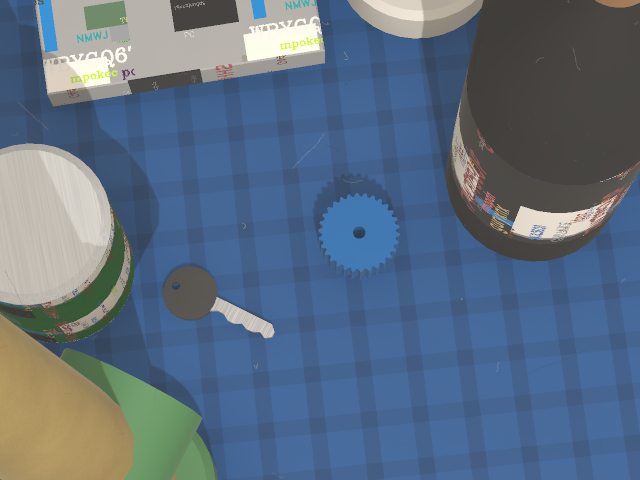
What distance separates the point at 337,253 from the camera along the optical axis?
36.83 inches

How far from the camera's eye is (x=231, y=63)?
3.129 feet

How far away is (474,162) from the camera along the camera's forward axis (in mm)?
849

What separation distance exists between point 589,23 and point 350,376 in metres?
0.306

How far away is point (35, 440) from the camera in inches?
26.14

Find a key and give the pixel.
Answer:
(206, 300)

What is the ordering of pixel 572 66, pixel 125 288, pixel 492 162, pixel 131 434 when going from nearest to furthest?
1. pixel 572 66
2. pixel 131 434
3. pixel 492 162
4. pixel 125 288

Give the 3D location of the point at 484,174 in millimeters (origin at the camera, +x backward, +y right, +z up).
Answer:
(-846, 73, 29)

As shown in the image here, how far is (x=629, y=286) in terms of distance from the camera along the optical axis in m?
0.949

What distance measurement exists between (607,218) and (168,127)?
22.7 centimetres

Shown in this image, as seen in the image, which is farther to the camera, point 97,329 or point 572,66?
point 97,329

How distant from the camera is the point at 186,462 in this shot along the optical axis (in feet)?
2.942

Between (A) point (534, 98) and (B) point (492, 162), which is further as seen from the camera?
(B) point (492, 162)

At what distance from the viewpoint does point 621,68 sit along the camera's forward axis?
699 mm

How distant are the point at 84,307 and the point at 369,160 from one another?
173 millimetres

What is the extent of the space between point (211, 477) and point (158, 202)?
148 mm

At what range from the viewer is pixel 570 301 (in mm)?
948

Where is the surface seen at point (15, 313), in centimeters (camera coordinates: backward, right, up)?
(-86.8, -13.9, -3.4)
